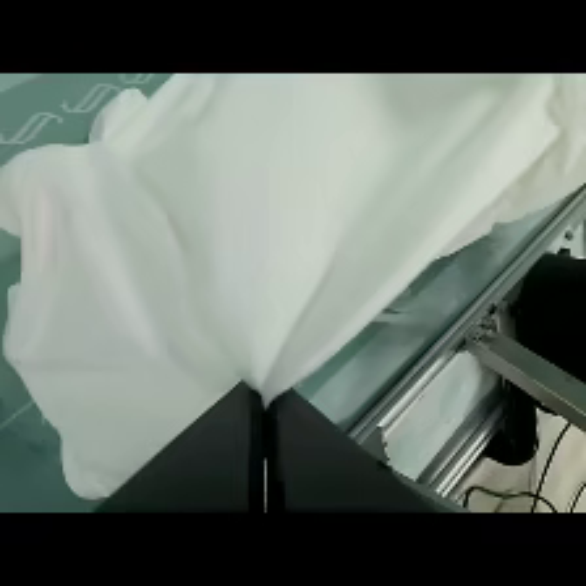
Prompt: Which is closest to the camera between the spot at pixel (568, 472) and the spot at pixel (427, 315)?
[A] the spot at pixel (568, 472) [B] the spot at pixel (427, 315)
Response: [B]

Prompt: Camera-wise, the spot at pixel (111, 310) or the spot at pixel (480, 372), which is closer?
[A] the spot at pixel (480, 372) [B] the spot at pixel (111, 310)
Response: [B]

Prompt: Determine whether the spot at pixel (163, 187) is located at a distance greater than 7 in from the camera.
[A] No [B] Yes
Response: [B]

Prompt: I need to know if the spot at pixel (419, 427) is closer than 50 in to the camera.
[A] No [B] Yes
Response: [B]

